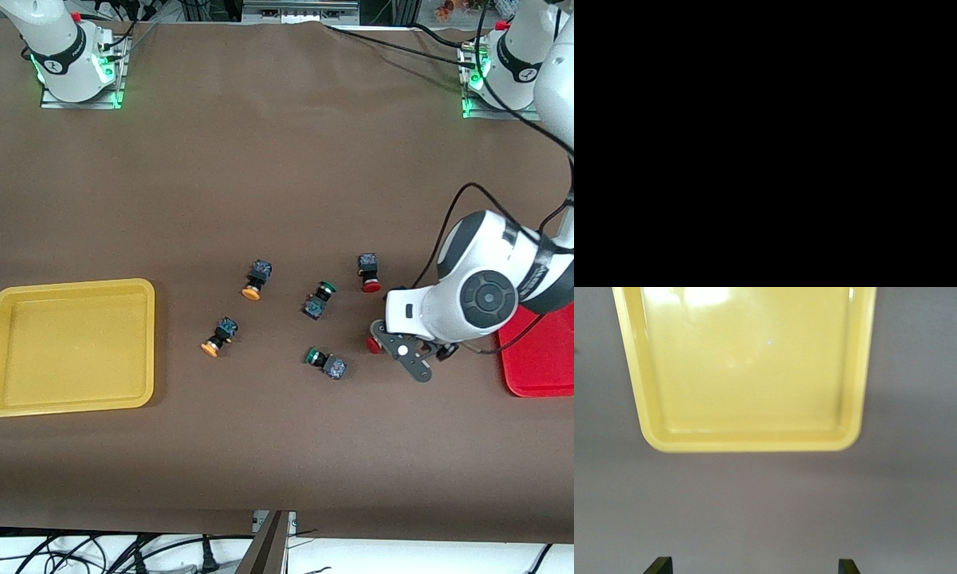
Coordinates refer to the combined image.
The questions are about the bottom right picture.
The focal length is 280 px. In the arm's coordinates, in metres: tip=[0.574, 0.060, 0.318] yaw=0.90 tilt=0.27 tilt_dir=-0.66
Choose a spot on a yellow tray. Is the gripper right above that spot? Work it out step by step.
Yellow tray: pixel (749, 358)
Going straight down, the gripper lands at: (767, 424)
Offset right in the picture: about -0.024 m
Offset up in the picture: about 0.102 m
Picture right, in the arm's axes = (cos(yaw), sin(yaw)) = (cos(0.90), sin(0.90)) = (0.622, 0.783)
Picture up, in the arm's axes = (-sin(yaw), cos(yaw)) = (-0.783, 0.622)
Move = offset right * picture right + offset up * picture up = -0.024 * (0.622, 0.783) + 0.102 * (-0.783, 0.622) = (-0.095, 0.045) m
Goal = tip + move = (0.574, 0.060) + (-0.095, 0.045) = (0.479, 0.105) m
Length of the move = sqrt((-0.095)^2 + 0.045^2) = 0.105 m
Lined up (within 0.02 m)? 0.105 >= 0.02, so no
